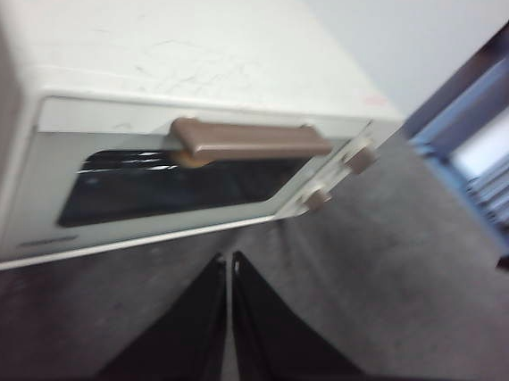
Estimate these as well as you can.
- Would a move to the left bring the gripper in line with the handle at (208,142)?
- Yes
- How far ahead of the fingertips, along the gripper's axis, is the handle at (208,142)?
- The handle at (208,142) is 11.3cm ahead.
